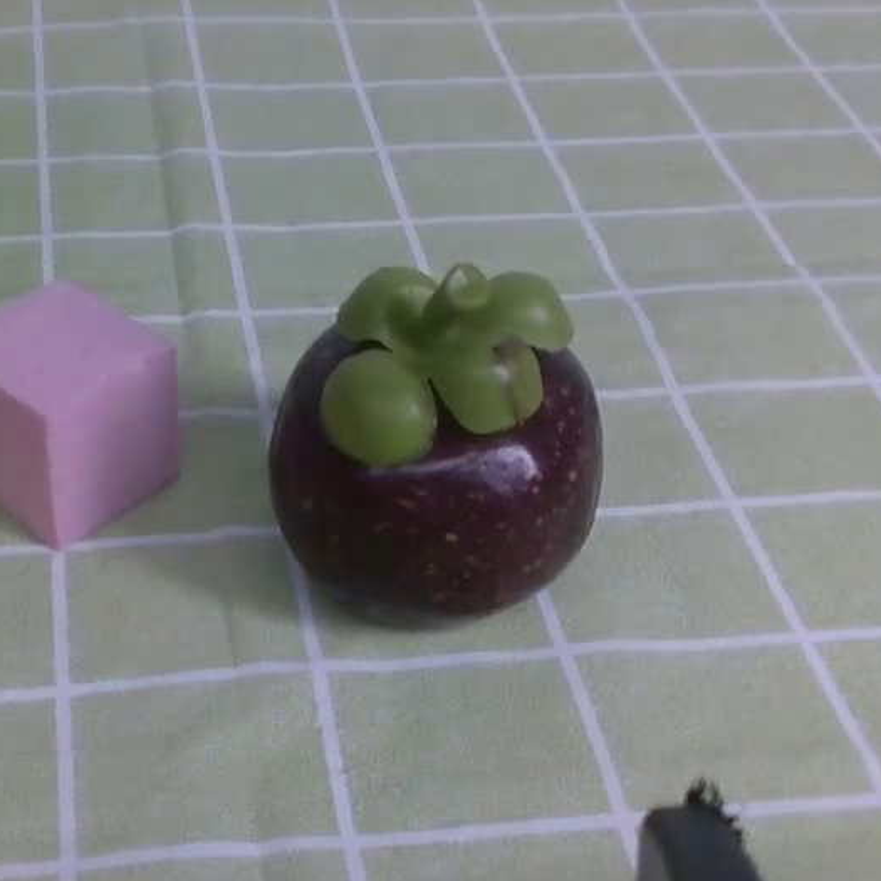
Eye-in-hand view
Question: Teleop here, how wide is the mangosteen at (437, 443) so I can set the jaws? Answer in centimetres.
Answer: My estimate is 6.1 centimetres.

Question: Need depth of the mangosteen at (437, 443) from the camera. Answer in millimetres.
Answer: Depth: 263 millimetres.

